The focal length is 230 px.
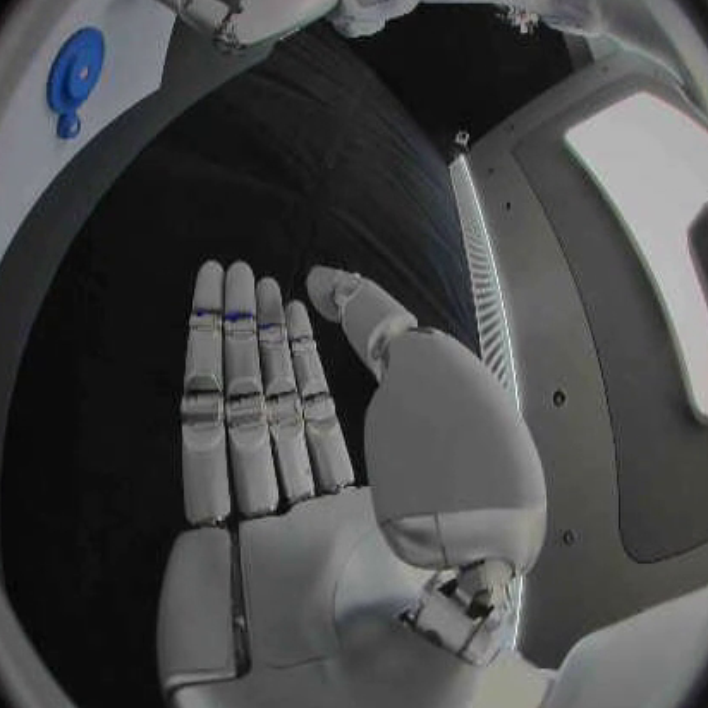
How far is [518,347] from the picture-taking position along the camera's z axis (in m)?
1.389

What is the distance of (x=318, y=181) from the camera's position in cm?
85.8

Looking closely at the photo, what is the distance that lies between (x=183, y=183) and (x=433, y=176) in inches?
87.15

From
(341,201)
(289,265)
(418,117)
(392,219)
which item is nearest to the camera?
(289,265)

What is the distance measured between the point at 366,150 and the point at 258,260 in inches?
40.07

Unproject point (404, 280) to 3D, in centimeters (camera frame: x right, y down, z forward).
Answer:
(25.5, -29.6, 111.9)

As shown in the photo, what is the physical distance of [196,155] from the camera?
1.692 feet

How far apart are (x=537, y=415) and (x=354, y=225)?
4.623ft

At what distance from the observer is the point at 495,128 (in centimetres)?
187.9

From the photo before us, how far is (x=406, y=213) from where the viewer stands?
1.319 meters

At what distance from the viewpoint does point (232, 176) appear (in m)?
0.605

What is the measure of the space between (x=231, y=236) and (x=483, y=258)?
203.4 cm

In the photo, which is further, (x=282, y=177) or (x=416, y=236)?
(x=416, y=236)

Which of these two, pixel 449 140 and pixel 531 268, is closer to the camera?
pixel 531 268

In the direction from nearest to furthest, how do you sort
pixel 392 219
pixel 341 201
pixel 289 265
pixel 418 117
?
pixel 289 265, pixel 341 201, pixel 392 219, pixel 418 117

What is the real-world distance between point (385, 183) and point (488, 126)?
6.987 feet

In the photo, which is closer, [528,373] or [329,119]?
[329,119]

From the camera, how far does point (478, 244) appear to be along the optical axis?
192.4cm

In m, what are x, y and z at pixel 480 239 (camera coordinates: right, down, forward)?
(1.217, -0.888, 1.914)

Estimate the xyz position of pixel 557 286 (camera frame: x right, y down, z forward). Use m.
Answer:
(1.383, -0.372, 1.164)

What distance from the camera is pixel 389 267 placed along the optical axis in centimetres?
105.4

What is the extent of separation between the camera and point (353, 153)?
1.082m

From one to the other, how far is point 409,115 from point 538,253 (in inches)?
75.44
